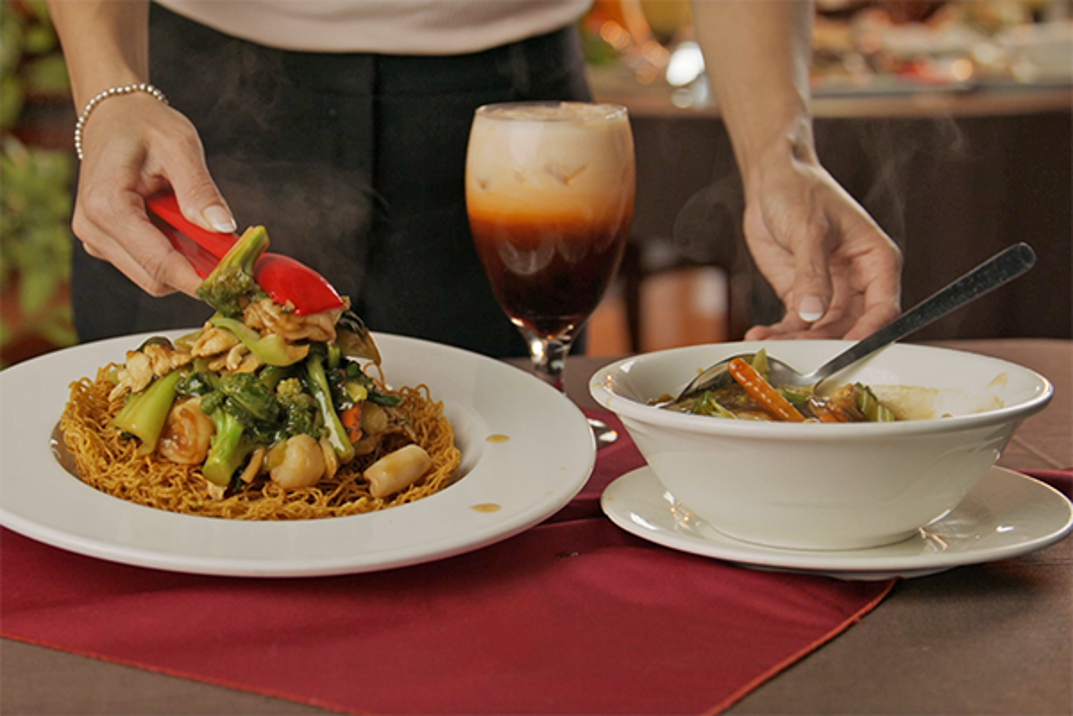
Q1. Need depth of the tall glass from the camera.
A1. Around 99.8 centimetres

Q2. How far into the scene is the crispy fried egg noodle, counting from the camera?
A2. Around 83.3 centimetres

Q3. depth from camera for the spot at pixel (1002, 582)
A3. Around 75.8 centimetres

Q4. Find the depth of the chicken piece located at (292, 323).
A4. Around 84.3 centimetres

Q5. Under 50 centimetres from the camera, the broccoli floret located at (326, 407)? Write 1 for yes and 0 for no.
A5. 0

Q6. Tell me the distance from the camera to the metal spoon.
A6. Around 84.0 centimetres

